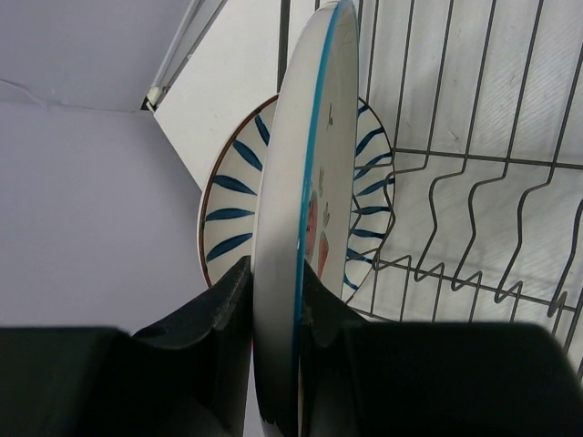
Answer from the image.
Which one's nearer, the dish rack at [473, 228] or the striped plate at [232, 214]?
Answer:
The striped plate.
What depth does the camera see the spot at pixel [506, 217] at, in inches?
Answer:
11.8 in.
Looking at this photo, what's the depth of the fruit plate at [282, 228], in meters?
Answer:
0.101 m.
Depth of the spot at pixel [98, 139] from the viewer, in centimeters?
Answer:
48.2 cm.
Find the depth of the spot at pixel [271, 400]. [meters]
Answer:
0.099 m.
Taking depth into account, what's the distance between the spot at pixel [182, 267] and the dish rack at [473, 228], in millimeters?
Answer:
340 mm.
